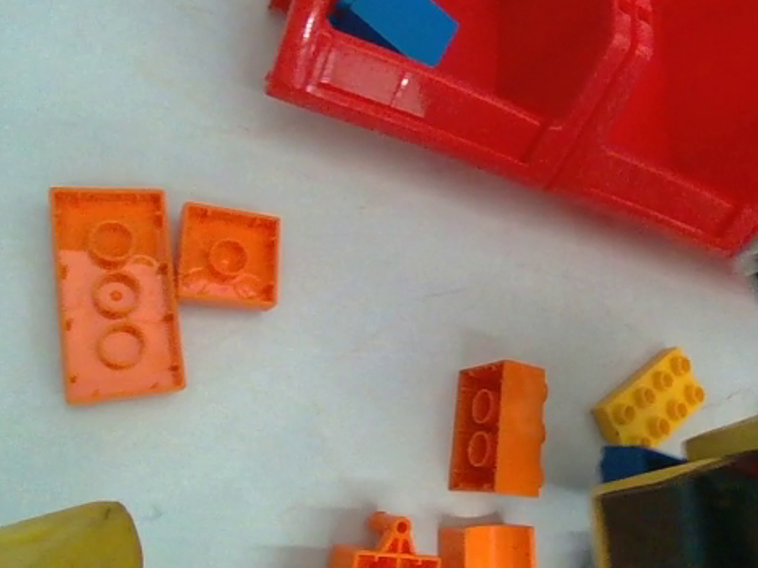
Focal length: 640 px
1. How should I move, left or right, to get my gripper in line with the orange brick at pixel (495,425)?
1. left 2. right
2.
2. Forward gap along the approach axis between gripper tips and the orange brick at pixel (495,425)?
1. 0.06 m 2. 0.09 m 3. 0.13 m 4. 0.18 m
3.
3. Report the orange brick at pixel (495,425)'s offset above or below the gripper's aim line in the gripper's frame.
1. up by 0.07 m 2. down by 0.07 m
2.
